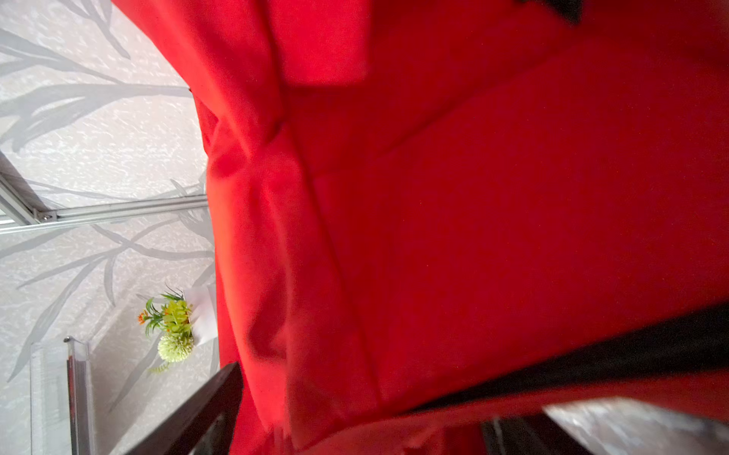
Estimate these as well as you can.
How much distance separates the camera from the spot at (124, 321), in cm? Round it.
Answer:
66 cm.
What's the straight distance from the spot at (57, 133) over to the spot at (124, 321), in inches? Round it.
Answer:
17 in.
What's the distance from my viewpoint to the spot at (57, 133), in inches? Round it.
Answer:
20 in.
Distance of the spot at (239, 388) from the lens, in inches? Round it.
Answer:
4 in.
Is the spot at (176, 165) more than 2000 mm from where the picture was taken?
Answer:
No.
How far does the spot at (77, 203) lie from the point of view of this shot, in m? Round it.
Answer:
0.67 m.
